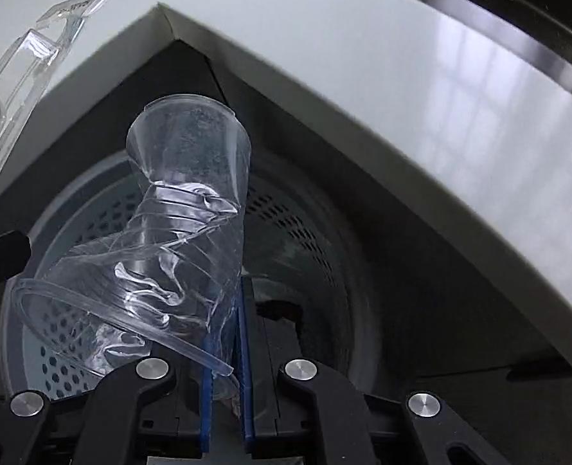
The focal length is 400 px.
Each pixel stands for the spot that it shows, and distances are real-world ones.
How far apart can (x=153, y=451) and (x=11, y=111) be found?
12.8cm

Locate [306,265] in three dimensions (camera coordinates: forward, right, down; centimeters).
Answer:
(33.3, 1.8, 2.8)

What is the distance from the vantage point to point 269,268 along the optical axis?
15.76 inches

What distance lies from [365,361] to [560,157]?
0.451ft

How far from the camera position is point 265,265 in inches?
15.86

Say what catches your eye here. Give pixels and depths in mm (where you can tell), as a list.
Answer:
- grey perforated trash bin (311, 251)
- crumpled clear plastic cup (169, 238)
- package (9, 123): 116 mm

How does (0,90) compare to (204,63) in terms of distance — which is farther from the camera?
(204,63)

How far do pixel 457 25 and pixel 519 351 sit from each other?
21.5 cm

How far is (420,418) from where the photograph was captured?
0.07m

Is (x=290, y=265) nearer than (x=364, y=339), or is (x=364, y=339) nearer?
(x=364, y=339)

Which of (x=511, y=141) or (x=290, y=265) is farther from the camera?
(x=290, y=265)

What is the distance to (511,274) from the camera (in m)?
0.15

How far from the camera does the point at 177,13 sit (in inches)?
8.89

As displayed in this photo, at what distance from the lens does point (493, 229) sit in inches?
5.52

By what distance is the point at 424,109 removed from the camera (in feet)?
0.54

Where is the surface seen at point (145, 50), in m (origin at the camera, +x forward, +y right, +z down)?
(0.253, -0.099, -0.133)

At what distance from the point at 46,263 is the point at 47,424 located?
25.6 centimetres

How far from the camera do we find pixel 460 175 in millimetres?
150
